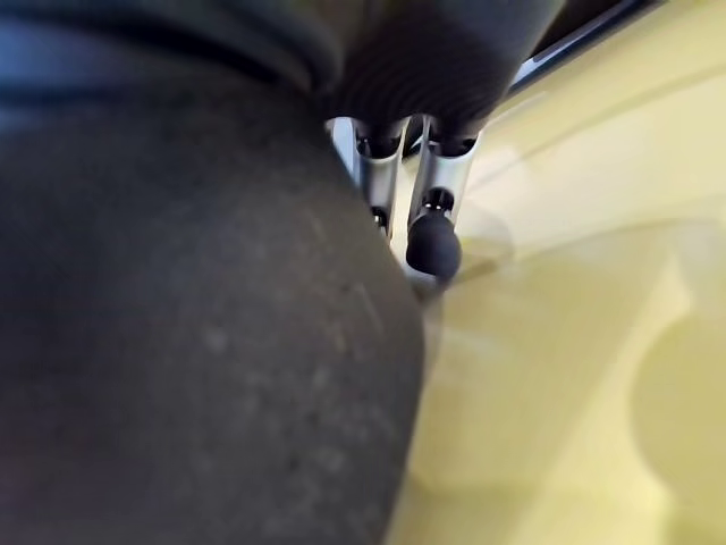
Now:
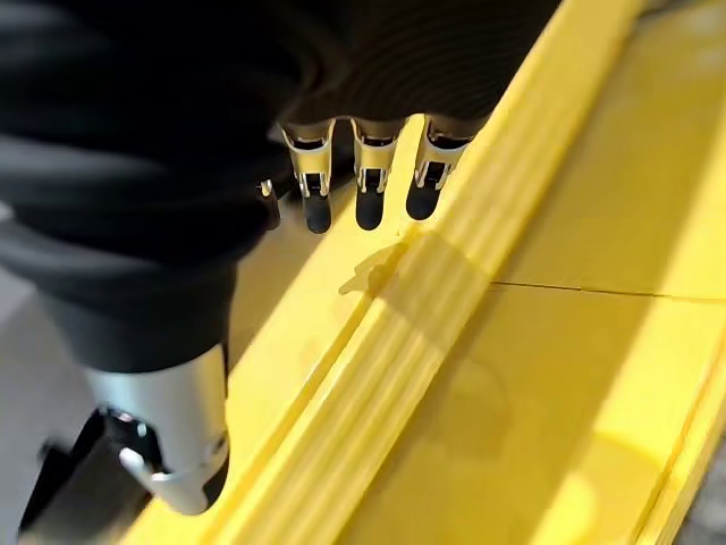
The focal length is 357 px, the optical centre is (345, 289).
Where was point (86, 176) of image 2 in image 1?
moved
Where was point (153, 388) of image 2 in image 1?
moved
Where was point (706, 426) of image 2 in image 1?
out of view
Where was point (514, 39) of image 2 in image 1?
on the gripper
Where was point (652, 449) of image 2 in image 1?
out of view
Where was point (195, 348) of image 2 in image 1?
on the gripper
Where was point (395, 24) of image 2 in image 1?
moved
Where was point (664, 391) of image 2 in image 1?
out of view
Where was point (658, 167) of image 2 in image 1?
out of view
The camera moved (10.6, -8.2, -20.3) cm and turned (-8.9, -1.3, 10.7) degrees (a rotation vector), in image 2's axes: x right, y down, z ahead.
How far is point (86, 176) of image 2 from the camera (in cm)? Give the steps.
Same point in image 1: it moved, so can't triangulate
Estimated depth ≈ 5.0 cm
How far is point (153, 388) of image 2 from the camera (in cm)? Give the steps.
Same point in image 1: it moved, so can't triangulate
Estimated depth ≈ 7.8 cm
